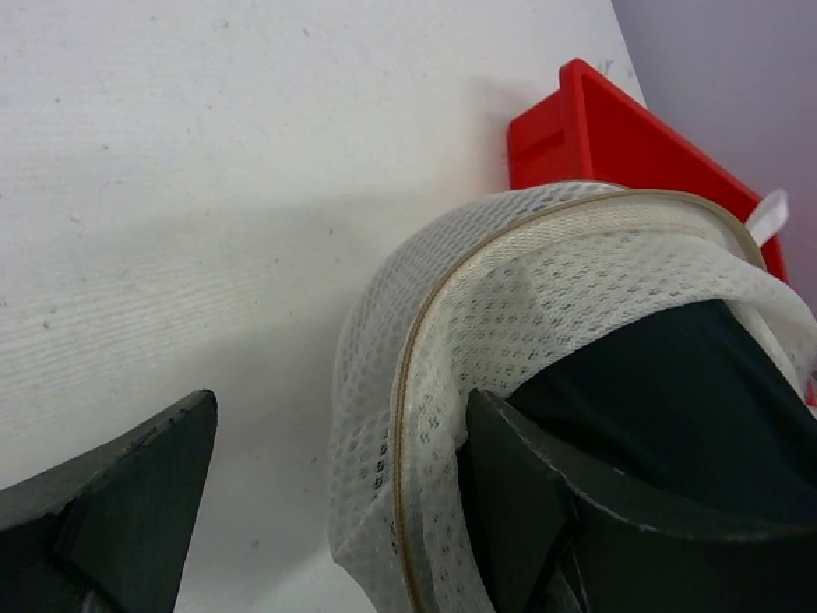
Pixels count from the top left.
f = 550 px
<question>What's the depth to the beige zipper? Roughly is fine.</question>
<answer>12 cm.</answer>
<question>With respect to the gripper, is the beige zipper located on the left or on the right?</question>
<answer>Right.</answer>
